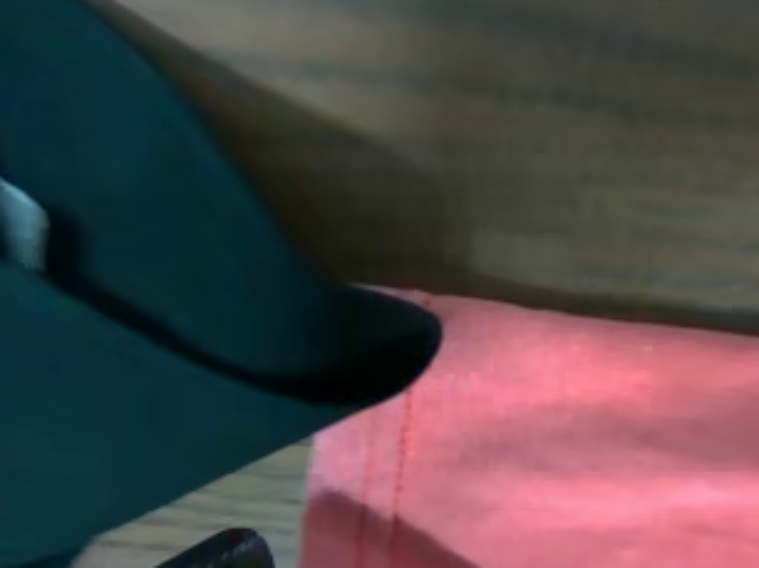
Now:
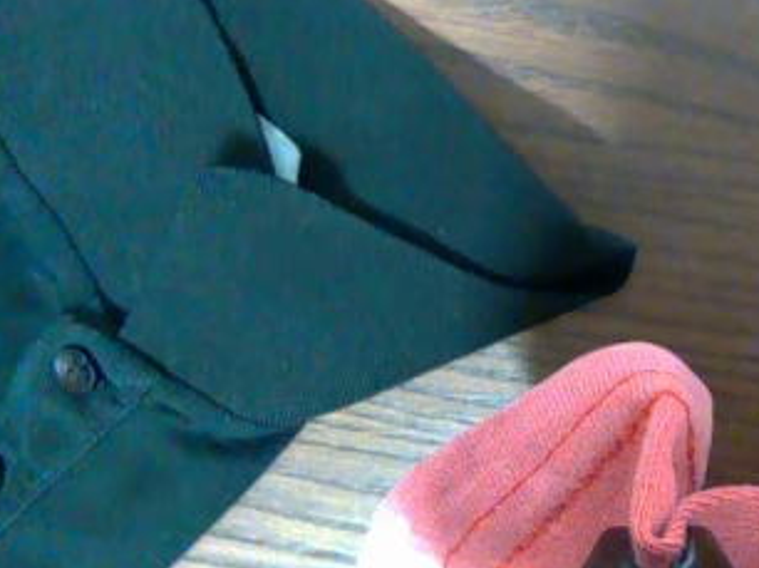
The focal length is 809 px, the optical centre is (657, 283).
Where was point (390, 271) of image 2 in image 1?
[152, 339]
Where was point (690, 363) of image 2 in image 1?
hidden
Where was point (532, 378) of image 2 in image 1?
hidden
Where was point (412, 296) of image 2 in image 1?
[184, 367]
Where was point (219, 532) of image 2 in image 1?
out of view
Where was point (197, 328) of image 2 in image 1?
out of view
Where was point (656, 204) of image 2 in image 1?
[489, 219]
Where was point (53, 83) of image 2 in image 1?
out of view
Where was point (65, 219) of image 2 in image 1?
out of view
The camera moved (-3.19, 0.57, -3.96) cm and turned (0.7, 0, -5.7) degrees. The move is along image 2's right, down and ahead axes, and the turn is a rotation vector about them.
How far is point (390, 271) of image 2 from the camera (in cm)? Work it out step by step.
Match in image 1: (152, 339)
Lens distortion: small
Without the rotation = (152, 339) rotated by (-0.7, 0, 5.7) degrees = (148, 298)
Shift in x = 148 - 390 = -242 px
Pixels from centre = 148 - 657 = -509 px
Depth = (focal length · move right - pixels from centre · move ahead) / shift = (809 · (-3.19) - (-509) · (-3.96)) / (-242) = (-2580.71 - 2015.64) / (-242) = -4596.35 / (-242) = 19.0 cm
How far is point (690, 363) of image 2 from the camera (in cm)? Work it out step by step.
Match in image 1: hidden, so can't triangulate
Estimated depth ≈ 20.2 cm
